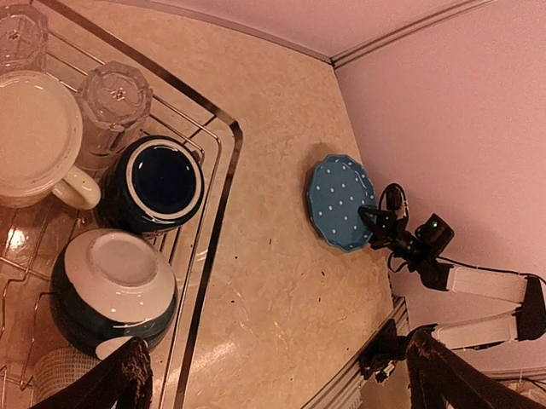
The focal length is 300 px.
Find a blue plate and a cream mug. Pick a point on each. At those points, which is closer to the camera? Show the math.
Blue plate: at (342, 187), depth ≈ 60.8 cm
Cream mug: at (40, 115), depth ≈ 16.9 cm
Comparison: 16.9 < 60.8
Closer to the camera: cream mug
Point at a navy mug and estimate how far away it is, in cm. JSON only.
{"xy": [152, 189], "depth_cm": 22.9}
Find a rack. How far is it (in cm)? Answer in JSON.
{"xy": [35, 232], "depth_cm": 23.5}
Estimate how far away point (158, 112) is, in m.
0.37
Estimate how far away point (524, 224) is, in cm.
55.1
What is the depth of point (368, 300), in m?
0.66
